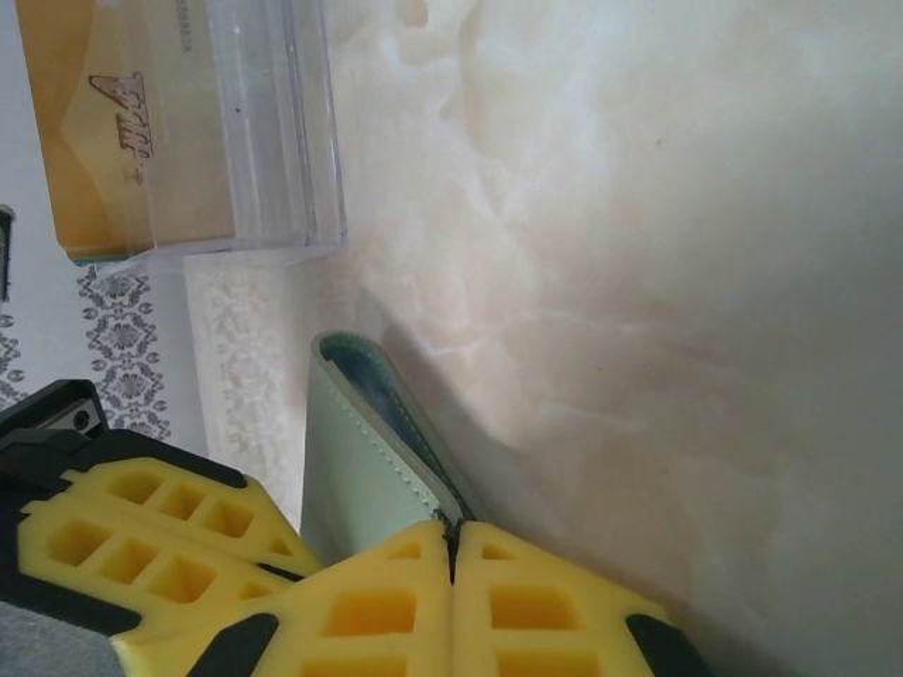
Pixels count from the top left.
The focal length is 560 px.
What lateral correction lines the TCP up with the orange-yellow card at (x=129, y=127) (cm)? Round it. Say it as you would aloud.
ten centimetres left
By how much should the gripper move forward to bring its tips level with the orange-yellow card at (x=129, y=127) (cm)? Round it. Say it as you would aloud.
eleven centimetres
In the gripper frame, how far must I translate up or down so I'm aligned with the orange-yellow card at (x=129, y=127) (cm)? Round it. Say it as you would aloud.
six centimetres up
